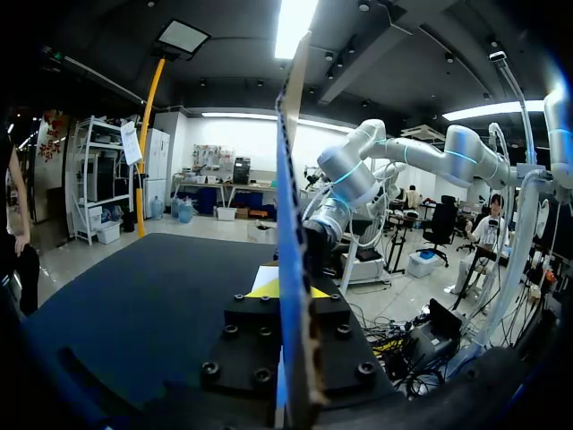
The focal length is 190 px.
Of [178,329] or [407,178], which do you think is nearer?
[178,329]

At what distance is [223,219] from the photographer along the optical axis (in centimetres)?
393.2

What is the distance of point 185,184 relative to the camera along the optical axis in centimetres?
408.9

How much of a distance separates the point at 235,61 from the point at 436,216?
483.2 cm

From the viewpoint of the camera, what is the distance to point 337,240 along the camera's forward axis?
439mm

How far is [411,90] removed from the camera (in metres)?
2.825

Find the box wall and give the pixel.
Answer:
(291, 223)

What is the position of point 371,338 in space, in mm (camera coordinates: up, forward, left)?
(-900, 1009, -583)

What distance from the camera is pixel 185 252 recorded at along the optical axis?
0.538 m

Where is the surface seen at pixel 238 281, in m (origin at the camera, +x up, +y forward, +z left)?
(-0.174, 0.426, 0.121)

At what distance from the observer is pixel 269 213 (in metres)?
4.495

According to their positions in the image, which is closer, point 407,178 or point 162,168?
point 162,168

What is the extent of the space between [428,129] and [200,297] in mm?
5208

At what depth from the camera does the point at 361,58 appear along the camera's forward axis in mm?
1982

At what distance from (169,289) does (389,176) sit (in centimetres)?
152.4

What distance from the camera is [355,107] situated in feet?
14.188

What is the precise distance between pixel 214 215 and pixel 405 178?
17.533 ft

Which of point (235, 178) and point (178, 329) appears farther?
point (235, 178)
